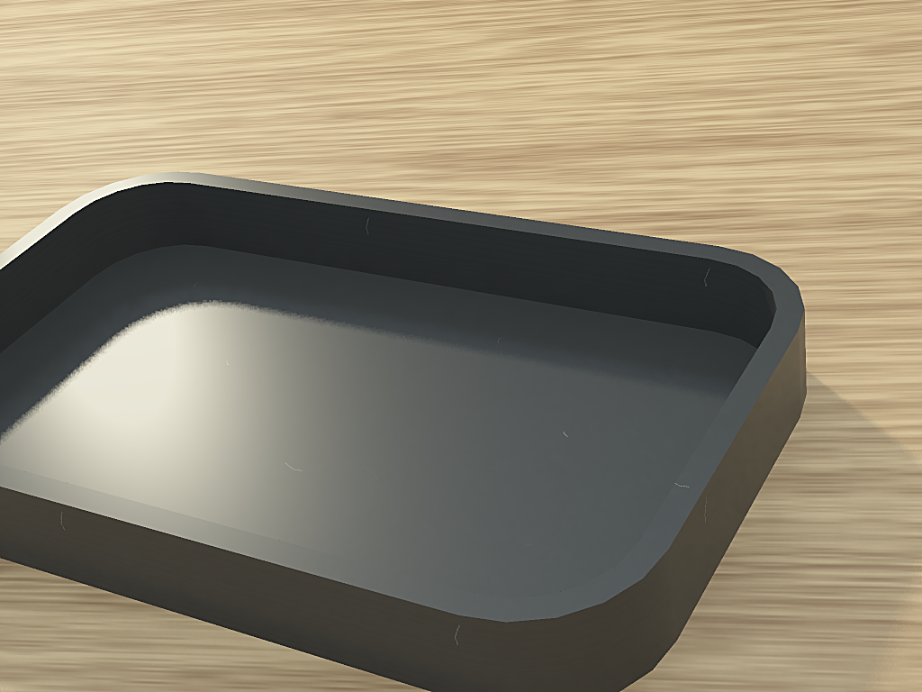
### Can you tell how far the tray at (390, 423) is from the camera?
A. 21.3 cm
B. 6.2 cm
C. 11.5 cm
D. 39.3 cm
D

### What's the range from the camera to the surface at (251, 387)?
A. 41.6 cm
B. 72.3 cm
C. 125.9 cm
A

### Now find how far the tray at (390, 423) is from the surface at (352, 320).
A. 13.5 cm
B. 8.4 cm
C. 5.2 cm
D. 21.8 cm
C

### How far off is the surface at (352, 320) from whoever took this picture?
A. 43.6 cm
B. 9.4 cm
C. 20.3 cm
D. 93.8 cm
A

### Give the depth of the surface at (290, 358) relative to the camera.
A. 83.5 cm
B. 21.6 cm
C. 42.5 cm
C

